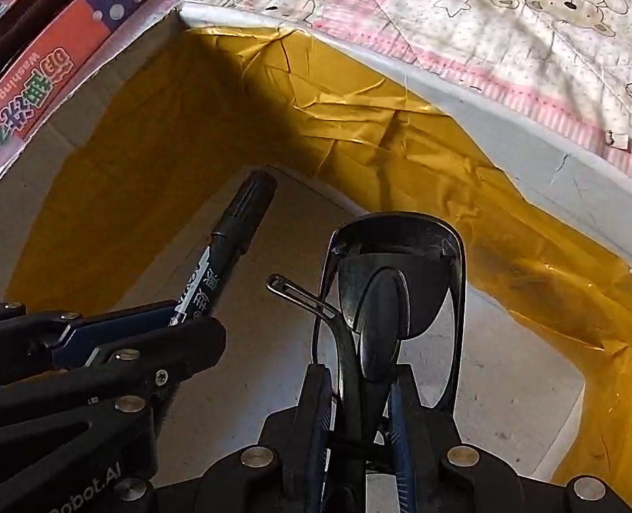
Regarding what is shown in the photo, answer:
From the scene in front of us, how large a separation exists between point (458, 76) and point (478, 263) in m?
0.139

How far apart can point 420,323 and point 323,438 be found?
59mm

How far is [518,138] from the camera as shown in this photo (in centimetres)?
9.5

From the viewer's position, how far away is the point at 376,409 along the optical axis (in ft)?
0.359

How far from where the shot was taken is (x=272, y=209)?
225 millimetres

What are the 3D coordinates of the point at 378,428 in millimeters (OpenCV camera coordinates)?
(16, 47, 106)

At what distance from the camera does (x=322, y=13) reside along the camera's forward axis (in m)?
0.281

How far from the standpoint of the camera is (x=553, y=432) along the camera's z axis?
158 mm

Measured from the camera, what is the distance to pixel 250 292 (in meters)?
0.211

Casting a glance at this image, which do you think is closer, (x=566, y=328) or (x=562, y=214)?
(x=562, y=214)

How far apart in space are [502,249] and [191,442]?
17.0 cm

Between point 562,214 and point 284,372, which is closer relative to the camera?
point 562,214

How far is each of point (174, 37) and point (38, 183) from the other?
83 mm

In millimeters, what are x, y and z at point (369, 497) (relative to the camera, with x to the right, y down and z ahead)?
(23, 110, 166)

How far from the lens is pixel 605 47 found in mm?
226

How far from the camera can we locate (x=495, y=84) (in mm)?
231

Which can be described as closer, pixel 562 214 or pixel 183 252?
pixel 562 214

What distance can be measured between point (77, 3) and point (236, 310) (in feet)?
1.259

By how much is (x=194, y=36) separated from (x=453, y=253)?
0.138 meters

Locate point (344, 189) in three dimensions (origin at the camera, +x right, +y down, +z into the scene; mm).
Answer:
(14, -34, 206)

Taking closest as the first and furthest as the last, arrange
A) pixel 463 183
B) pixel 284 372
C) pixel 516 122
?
pixel 516 122
pixel 463 183
pixel 284 372

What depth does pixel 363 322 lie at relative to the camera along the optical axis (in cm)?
12.4

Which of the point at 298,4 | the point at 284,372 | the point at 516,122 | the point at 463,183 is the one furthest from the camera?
the point at 298,4
